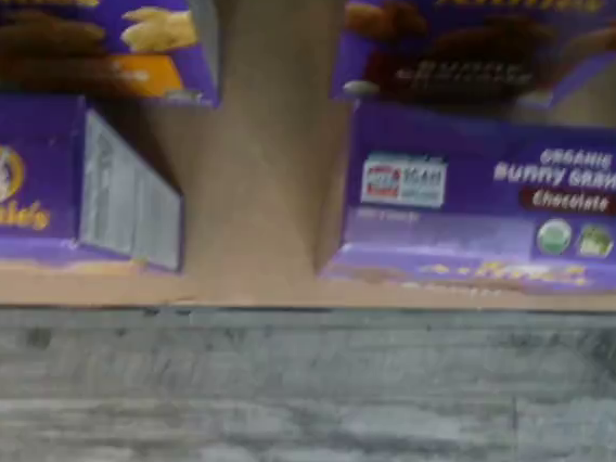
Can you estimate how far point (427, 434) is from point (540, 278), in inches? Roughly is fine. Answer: Approx. 9 in
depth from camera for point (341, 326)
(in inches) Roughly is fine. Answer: Approx. 18 in
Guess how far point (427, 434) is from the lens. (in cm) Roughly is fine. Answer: Approx. 46 cm
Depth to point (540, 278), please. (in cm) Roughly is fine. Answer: Approx. 26 cm
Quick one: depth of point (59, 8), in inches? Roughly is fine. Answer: Approx. 11 in
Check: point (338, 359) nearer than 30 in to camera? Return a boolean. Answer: True
